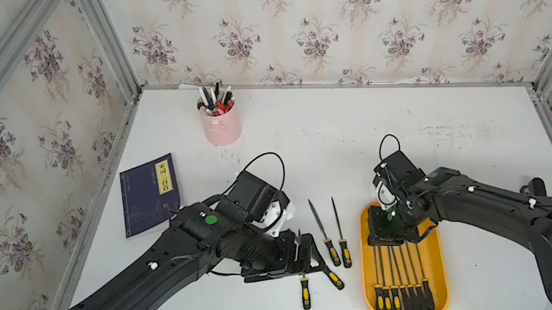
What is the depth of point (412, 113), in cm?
118.4
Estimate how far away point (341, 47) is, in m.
1.178
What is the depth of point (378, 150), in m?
0.773
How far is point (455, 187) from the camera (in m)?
0.645
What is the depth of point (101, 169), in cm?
110.3
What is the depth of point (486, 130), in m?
1.140
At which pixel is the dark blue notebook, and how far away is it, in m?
(149, 188), 1.003 m
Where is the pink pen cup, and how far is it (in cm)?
(224, 129), 103.5 cm
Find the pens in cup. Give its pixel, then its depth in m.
(213, 102), 1.068 m
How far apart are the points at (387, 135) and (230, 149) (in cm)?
46.0
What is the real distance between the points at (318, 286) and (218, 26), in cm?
69.2
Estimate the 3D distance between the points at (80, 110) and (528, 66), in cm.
120.5
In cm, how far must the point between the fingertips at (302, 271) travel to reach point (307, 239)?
10.0
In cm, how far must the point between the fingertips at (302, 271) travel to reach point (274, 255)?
10.5
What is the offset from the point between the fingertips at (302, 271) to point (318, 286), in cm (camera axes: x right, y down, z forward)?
2.6, 6.6, 10.3
